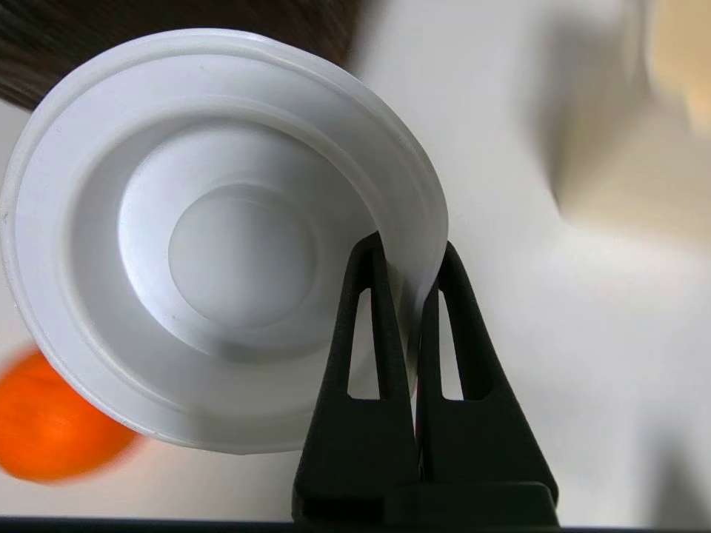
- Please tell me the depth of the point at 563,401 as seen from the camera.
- 273 mm.
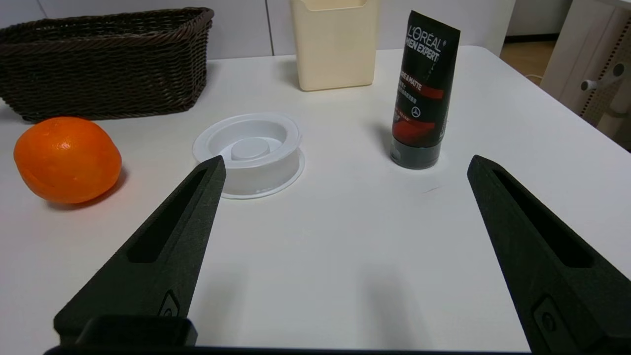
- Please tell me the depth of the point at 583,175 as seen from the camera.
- 291 mm.
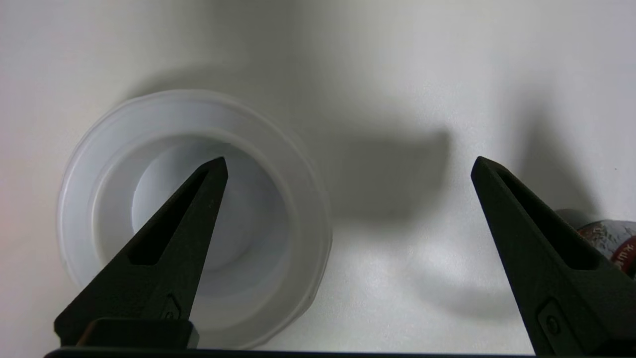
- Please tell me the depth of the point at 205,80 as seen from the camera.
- 147 mm.
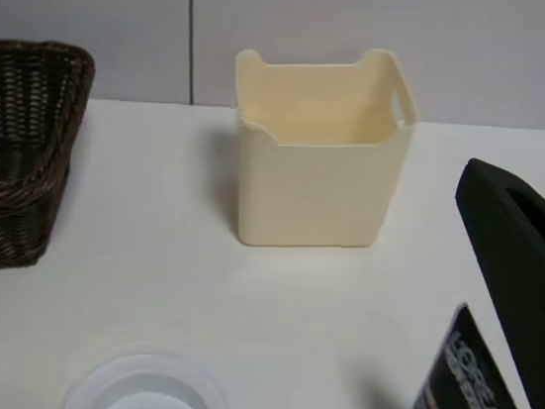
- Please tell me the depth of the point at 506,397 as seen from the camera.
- 294 mm.
